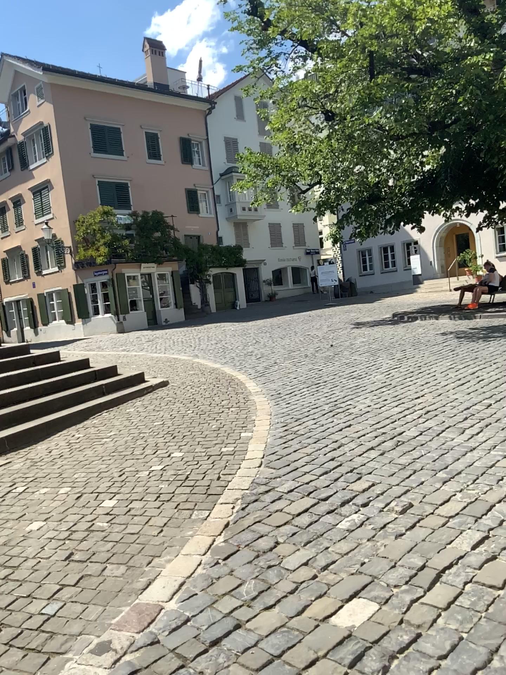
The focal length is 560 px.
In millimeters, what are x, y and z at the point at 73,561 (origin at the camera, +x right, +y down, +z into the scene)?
(-947, 1188, 2953)

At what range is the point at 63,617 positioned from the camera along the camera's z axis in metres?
2.46

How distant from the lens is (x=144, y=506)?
365cm

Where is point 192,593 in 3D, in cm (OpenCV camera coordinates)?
(-28, 117, 255)

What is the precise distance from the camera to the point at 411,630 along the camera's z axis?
2.09 metres

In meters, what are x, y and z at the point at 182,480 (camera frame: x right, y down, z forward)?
(-0.52, 1.04, 4.03)

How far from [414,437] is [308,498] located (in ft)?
3.76

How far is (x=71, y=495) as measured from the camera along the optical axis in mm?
3965

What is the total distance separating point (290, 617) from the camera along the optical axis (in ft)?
7.48

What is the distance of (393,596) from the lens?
232 centimetres

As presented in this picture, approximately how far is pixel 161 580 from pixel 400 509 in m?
1.36

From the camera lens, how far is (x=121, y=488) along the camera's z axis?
4.05 metres

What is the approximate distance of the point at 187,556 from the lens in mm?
2891

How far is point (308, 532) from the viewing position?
3.02m

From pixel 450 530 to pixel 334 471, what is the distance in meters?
1.09
